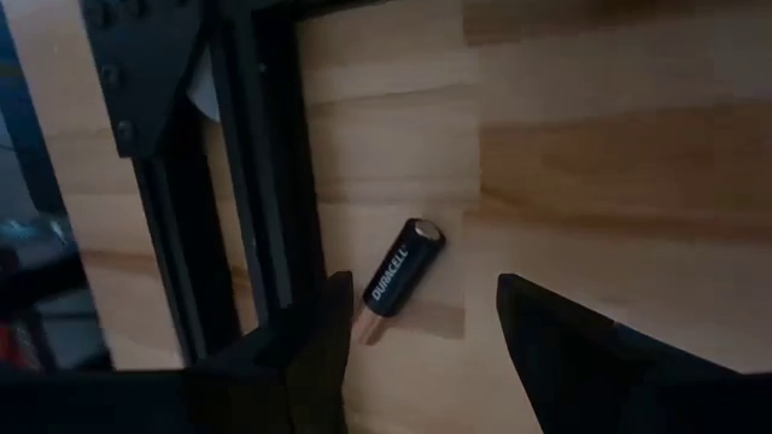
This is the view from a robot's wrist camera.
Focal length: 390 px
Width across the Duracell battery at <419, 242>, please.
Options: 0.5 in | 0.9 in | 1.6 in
0.5 in
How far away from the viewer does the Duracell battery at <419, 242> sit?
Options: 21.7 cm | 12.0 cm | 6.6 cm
12.0 cm
